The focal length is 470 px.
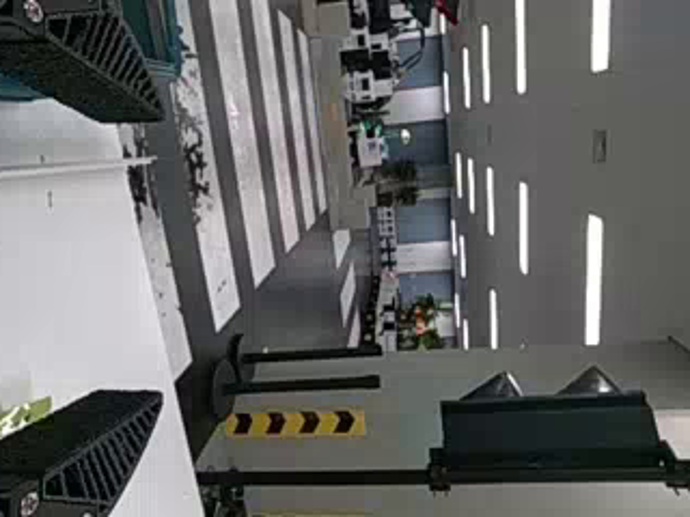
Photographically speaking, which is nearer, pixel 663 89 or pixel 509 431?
pixel 509 431

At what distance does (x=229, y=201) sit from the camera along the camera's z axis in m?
2.92

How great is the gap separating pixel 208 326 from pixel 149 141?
1.00 m

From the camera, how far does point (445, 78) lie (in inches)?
485.27

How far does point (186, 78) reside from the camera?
2432 millimetres

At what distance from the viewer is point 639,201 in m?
3.23

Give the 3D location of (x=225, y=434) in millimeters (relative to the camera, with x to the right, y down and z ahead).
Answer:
(-660, 970, 2567)

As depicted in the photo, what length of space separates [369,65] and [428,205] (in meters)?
5.08

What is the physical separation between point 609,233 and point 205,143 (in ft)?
10.27

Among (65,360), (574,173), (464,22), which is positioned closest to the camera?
(65,360)

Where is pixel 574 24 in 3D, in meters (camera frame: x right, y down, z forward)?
(2.036, -2.081, 4.132)

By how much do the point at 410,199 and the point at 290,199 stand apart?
8.78 meters

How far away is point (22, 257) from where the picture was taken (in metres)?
0.42

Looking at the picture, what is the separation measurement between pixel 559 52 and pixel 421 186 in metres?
8.24

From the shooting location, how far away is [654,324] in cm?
314.7

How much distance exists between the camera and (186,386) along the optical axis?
222.4cm

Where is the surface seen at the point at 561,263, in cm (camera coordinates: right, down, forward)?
(225.5, 5.5, 488.5)

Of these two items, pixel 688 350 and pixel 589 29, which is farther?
pixel 589 29

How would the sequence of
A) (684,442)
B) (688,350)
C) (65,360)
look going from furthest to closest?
(688,350)
(684,442)
(65,360)

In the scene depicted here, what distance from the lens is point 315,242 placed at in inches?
219.46

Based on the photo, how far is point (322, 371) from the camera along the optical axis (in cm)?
313.3

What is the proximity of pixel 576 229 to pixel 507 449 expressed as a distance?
3338 millimetres

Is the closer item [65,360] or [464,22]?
[65,360]
